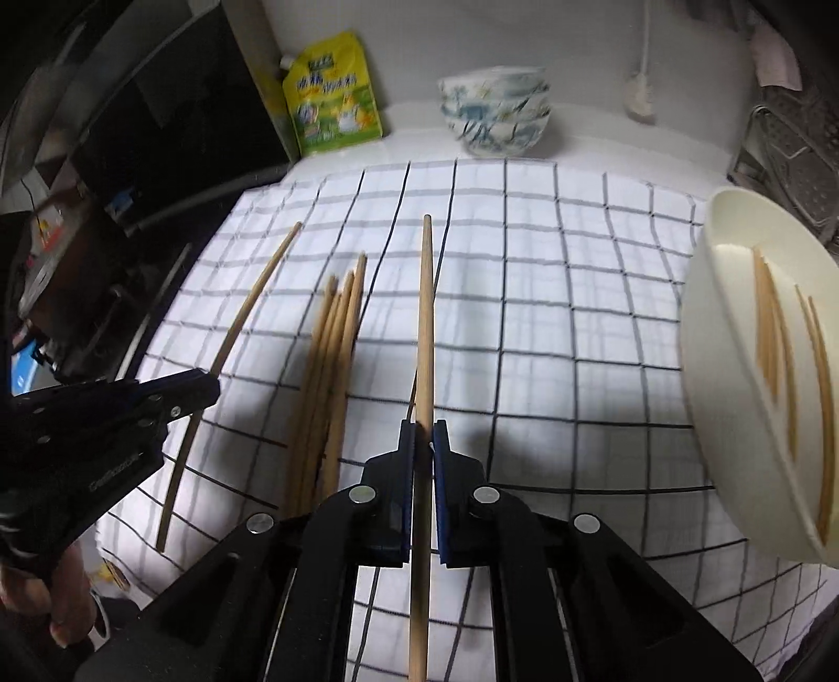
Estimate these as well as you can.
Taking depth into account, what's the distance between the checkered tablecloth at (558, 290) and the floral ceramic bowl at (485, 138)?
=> 0.182m.
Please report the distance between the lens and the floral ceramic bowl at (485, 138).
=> 0.262m.
